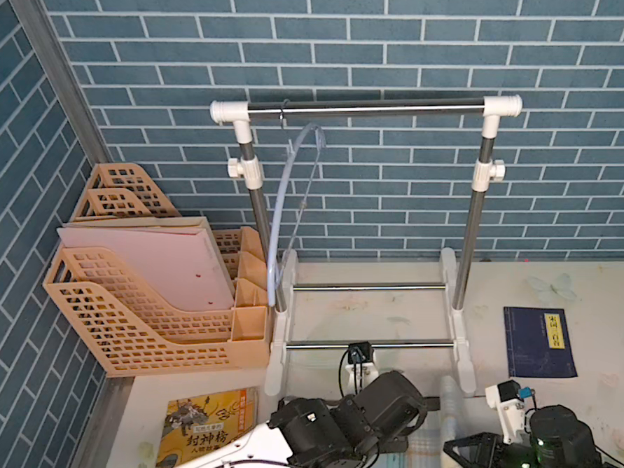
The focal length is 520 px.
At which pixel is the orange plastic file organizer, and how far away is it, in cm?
(125, 329), 91.7 cm
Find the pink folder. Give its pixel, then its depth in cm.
(181, 269), 92.0 cm
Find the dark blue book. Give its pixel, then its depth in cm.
(539, 341), 108.6 cm
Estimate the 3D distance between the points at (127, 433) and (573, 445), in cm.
78.2
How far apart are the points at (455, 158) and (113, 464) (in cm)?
86.8
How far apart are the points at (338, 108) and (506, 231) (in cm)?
60.2
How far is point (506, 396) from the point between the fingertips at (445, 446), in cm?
12.6
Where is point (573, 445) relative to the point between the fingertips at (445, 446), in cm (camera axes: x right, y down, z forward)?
12.4, -5.4, -19.3
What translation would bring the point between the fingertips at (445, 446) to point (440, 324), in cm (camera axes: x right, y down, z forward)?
3.5, -17.7, 33.2
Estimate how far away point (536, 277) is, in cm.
121.6
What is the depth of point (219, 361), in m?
1.016
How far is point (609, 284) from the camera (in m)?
1.219
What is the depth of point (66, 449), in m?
0.943
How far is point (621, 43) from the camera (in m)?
0.884
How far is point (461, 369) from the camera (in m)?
1.018
